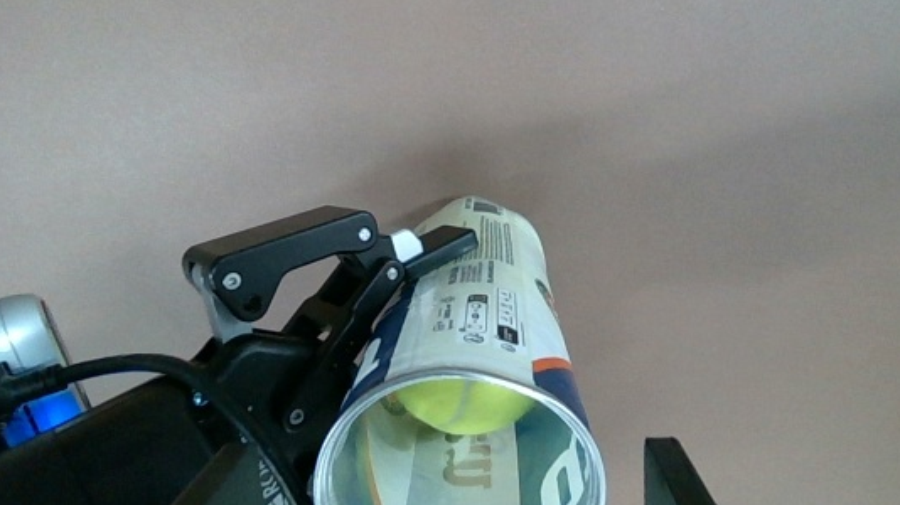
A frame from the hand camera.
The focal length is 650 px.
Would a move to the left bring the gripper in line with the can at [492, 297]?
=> No
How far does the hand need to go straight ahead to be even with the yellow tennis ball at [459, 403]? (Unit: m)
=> Roughly 0.084 metres ahead of the tips.
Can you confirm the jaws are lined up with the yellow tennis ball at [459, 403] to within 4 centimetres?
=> Yes
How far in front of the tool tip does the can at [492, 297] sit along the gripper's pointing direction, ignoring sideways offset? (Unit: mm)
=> Close to 82 millimetres.
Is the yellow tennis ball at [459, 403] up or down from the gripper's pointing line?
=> Move the gripper down.
